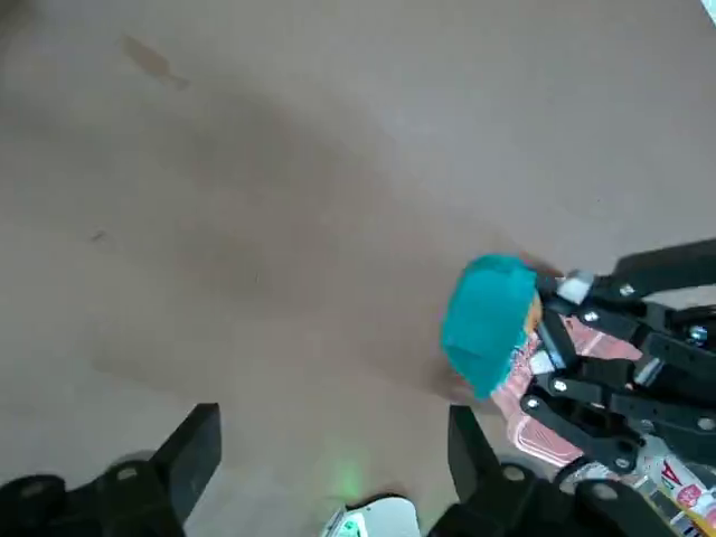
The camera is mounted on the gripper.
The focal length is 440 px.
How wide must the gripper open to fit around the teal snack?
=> 4.7 centimeters
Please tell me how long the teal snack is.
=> 7.2 centimeters
